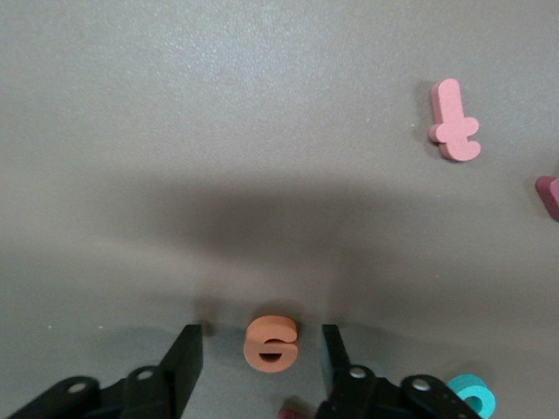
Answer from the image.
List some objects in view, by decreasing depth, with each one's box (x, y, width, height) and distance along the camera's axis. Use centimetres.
- orange foam letter: [244, 316, 54, 57]; 15.3 cm
- pink foam letter: [430, 79, 50, 82]; 13.0 cm

